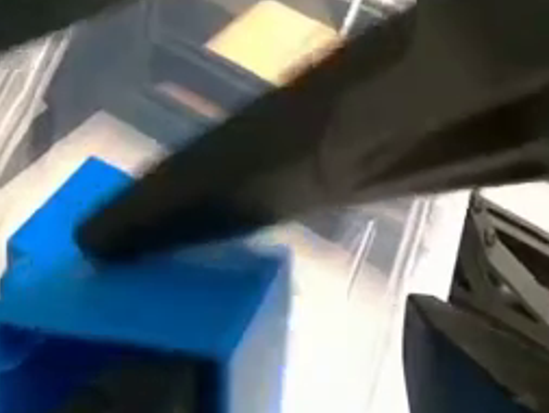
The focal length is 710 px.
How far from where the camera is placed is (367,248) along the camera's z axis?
1.247 ft

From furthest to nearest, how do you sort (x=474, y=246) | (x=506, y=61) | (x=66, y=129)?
(x=66, y=129), (x=474, y=246), (x=506, y=61)

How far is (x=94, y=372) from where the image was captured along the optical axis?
0.083m

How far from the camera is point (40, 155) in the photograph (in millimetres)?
360

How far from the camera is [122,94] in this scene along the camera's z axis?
38.6cm

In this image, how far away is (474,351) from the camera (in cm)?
8.6

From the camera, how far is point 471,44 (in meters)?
0.079

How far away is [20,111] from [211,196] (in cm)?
28.0

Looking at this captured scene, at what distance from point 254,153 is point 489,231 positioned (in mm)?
264

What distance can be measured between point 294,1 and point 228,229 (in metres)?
0.231

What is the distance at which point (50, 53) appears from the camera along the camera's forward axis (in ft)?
1.109

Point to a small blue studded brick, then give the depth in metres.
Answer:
(126,296), 0.088 metres

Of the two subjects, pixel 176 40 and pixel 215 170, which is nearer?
pixel 215 170

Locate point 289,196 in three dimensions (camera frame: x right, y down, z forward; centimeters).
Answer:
(0.2, -0.1, 8.8)

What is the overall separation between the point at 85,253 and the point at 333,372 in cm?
24.2

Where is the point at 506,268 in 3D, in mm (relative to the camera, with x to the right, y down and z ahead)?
(108, 29, 335)

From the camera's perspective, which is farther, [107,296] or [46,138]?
[46,138]

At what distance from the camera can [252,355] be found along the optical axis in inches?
3.51
